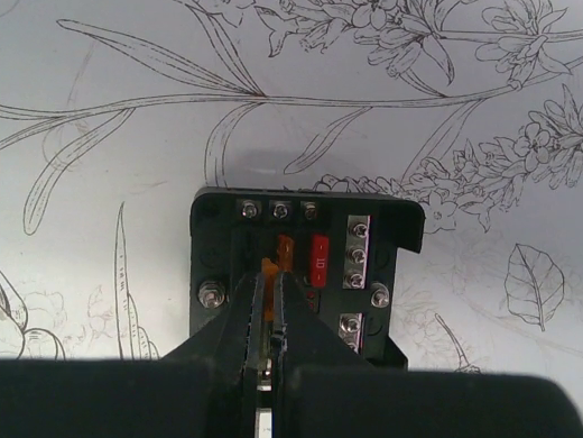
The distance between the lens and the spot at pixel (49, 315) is 7.1 in.
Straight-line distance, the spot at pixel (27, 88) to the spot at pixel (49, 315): 3.6 in.
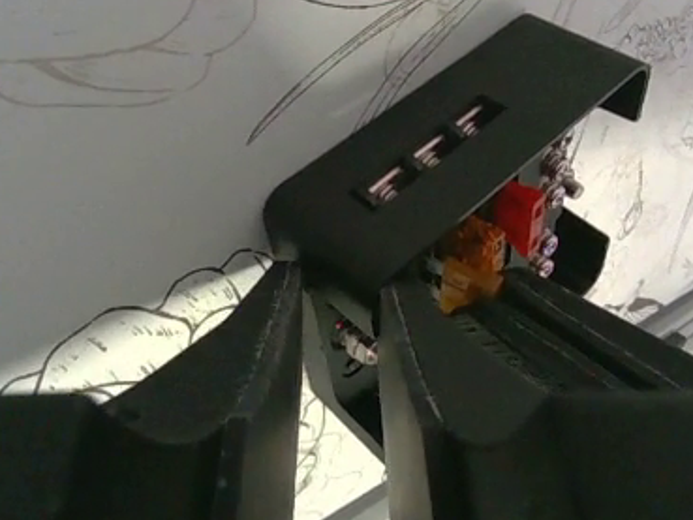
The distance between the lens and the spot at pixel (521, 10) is 6.8 in.
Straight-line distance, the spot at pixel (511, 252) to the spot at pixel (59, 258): 3.9 in.
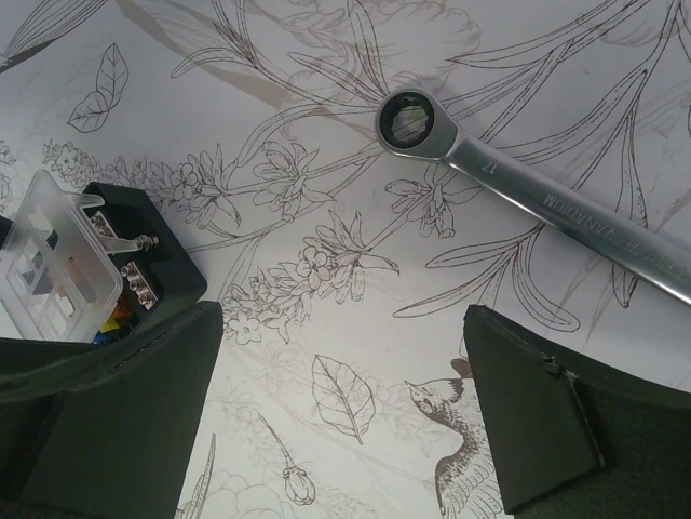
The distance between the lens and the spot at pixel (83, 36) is 11.3 in.
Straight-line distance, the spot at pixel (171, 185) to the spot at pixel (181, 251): 1.7 in.
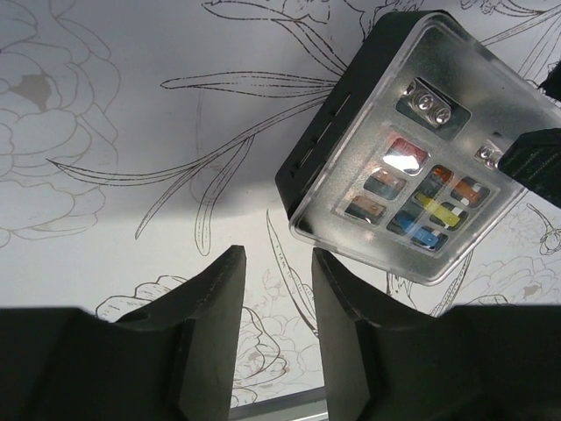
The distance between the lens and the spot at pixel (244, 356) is 8.7 in.
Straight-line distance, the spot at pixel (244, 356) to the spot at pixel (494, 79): 7.8 in.
